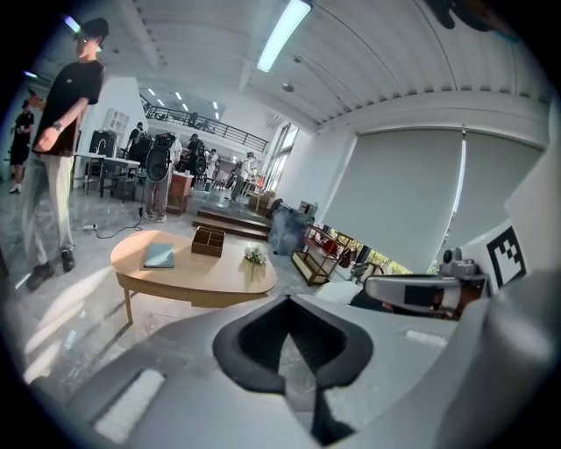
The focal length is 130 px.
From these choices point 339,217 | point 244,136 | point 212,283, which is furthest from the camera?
point 244,136

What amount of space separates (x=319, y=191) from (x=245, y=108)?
4.704 m

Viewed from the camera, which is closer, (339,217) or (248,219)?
(339,217)

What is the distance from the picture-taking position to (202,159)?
2758 millimetres

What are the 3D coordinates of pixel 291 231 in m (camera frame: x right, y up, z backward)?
(0.105, -0.043, -2.111)

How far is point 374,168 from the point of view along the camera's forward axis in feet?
5.313

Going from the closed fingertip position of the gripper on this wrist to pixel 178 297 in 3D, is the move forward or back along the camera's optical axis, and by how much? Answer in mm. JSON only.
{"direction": "forward", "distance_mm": 395}

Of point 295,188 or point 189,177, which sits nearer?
point 189,177

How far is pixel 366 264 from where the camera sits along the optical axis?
1.341m

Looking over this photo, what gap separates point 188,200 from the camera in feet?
7.897

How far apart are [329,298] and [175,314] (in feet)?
3.990

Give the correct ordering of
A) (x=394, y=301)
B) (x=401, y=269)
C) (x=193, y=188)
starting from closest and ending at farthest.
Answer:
(x=394, y=301) < (x=401, y=269) < (x=193, y=188)

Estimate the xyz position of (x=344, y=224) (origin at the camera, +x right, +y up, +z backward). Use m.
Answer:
(0.902, 0.054, -1.918)

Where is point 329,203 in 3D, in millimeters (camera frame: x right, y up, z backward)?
(767, 443, -2207)

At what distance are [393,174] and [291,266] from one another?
1.956m

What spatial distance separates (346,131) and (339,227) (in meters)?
1.780

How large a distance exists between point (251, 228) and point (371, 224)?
6.999 ft

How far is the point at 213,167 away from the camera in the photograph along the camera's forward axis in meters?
4.149

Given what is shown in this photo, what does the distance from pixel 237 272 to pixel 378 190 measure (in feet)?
6.297

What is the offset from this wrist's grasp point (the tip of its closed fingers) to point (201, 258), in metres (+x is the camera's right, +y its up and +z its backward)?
(-0.509, -0.125, -0.594)

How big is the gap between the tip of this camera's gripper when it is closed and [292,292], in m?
1.442

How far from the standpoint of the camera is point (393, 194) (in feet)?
4.503

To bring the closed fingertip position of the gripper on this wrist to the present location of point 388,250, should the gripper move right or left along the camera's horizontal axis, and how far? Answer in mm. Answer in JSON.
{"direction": "right", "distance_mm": 1224}

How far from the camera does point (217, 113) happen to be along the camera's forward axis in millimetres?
3659

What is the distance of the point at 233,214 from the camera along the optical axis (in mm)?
2747

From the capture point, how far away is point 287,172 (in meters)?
3.781

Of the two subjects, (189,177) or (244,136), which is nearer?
(189,177)
